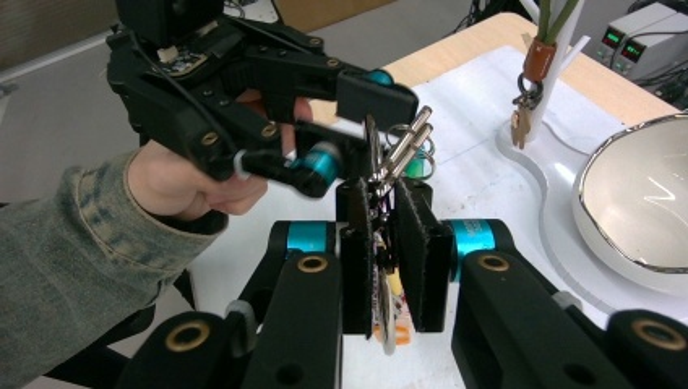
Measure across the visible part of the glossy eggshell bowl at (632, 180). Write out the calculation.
True size ≈ 12.0 cm
Edges: (630, 128), (630, 279)
Apparent size = 279 - 128 = 151 px
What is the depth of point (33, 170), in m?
1.668
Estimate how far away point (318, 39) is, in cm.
19.2
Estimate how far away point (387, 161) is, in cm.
12.4
